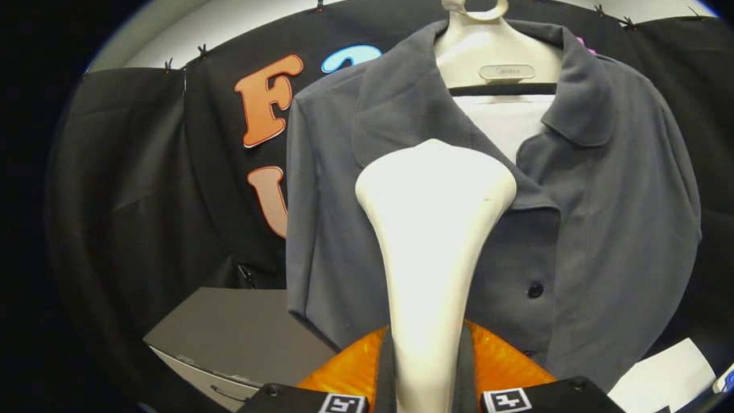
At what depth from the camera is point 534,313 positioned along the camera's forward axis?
185 mm

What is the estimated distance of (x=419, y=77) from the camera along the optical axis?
0.177 metres

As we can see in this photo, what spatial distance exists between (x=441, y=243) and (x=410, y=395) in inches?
3.68

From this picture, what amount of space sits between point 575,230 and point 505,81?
0.158 m

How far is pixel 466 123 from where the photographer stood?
0.569ft

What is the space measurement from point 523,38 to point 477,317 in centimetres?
31.4

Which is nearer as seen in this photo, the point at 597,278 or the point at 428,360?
the point at 428,360

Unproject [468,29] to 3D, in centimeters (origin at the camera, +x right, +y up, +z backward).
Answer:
(8.2, 20.0, -18.4)

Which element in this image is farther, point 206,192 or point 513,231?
point 206,192

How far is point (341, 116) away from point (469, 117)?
10.6cm

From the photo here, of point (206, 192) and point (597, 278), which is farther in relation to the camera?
point (206, 192)

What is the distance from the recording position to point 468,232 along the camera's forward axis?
12.0 centimetres

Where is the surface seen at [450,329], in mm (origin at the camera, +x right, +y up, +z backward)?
(37, -67, -107)

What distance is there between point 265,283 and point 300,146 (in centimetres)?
112.2

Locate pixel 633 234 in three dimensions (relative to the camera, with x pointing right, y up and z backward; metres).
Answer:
(0.249, -0.028, -0.152)

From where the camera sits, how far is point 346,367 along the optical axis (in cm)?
9.0

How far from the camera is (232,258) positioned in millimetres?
1090

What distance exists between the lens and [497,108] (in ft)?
0.585

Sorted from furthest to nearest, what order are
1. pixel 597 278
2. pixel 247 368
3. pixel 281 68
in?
1. pixel 281 68
2. pixel 247 368
3. pixel 597 278

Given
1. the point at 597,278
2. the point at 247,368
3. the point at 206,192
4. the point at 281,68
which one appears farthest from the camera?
the point at 206,192

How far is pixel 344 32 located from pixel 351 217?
34.93 inches

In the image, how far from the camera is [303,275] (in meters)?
0.206

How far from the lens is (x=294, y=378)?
29.2cm
